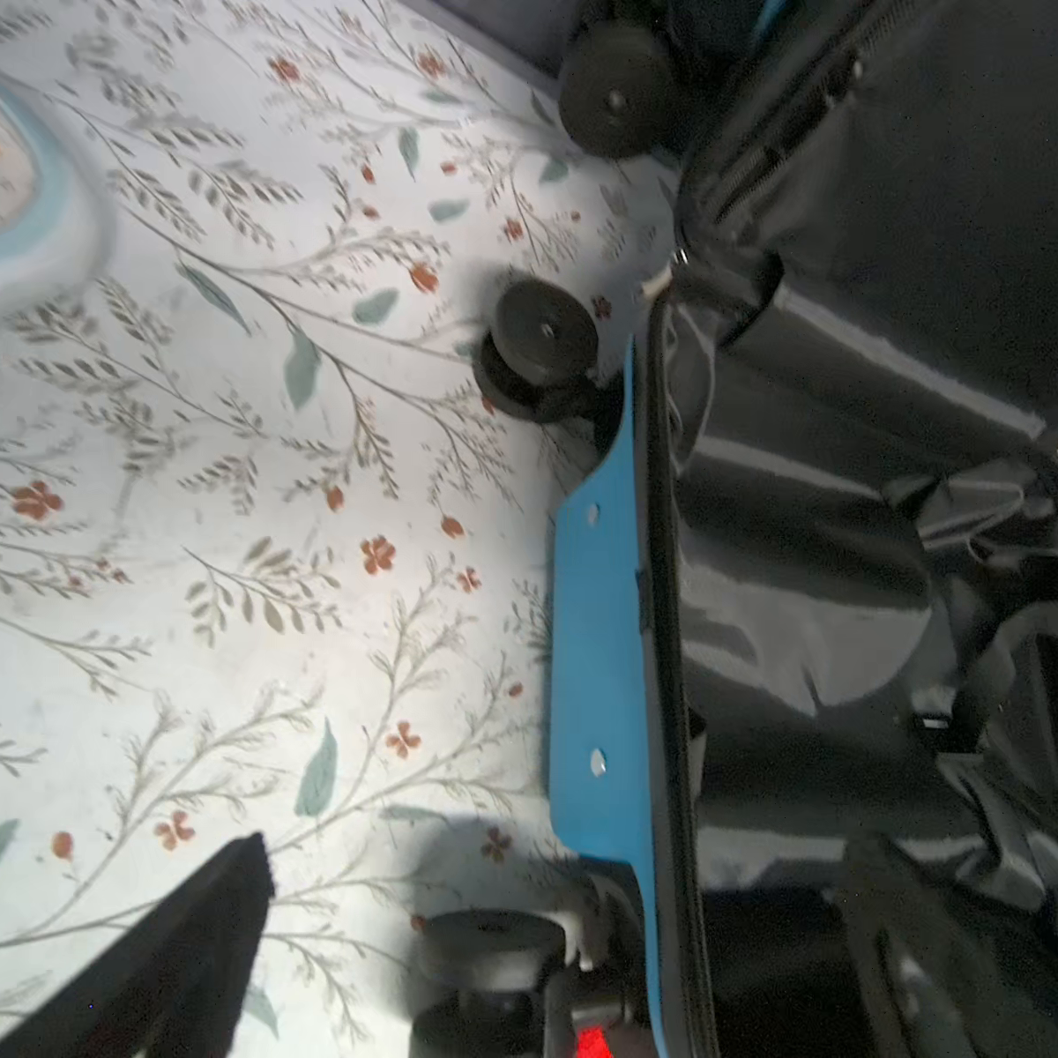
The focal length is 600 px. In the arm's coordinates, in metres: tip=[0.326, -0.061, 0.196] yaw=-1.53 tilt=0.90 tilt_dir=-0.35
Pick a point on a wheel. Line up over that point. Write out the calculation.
Wheel: pixel (620, 93)
Spot straight below the gripper: (355, 804)
Gap right in the image ≈ 0.070 m
Gap up in the image ≈ 0.285 m
Image right, in the arm's axes = (cos(yaw), sin(yaw)) = (cos(-1.53), sin(-1.53)) = (0.041, -0.999)
Image up, in the arm's axes = (-sin(yaw), cos(yaw)) = (0.999, 0.041)
Move = gap right × image right + gap up × image up = 0.070 × (0.041, -0.999) + 0.285 × (0.999, 0.041) = (0.288, -0.058) m
Target = tip + move = (0.326, -0.061) + (0.288, -0.058) = (0.614, -0.119) m
Length of the move = √(0.288² + (-0.058)²) = 0.294 m
Lined up before the move (within 0.02 m)? 0.294 ≥ 0.02, so no
